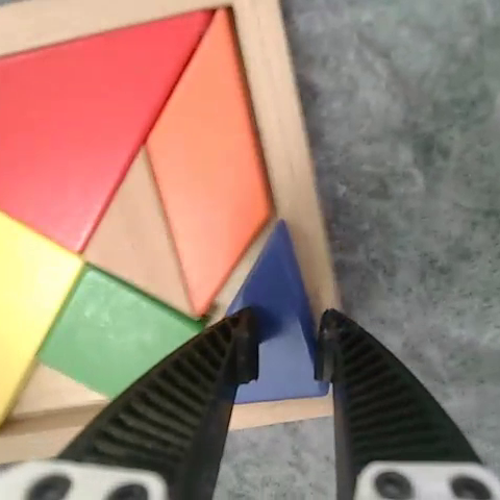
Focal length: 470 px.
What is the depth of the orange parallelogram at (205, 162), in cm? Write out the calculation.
Physical size ≈ 2.6 cm
Opposite edges: (154, 174), (259, 151)
Size in pixels = √((259 − 154)² + (174 − 151)²) = 107 px
Depth = focal length × physical size / size in pixels = 470 × 2.6 / 107 = 11.4 cm
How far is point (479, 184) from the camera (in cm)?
11.9
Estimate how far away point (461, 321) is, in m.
0.132
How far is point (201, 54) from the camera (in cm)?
10.4
